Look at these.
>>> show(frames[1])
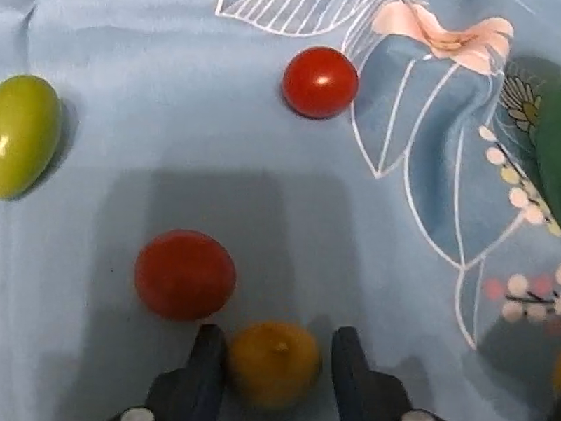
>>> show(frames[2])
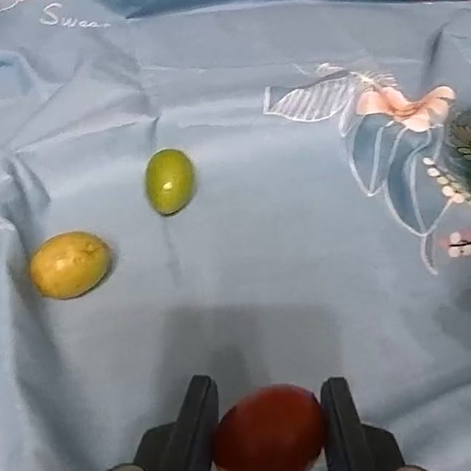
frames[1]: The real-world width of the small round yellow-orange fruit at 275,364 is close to 25 millimeters.
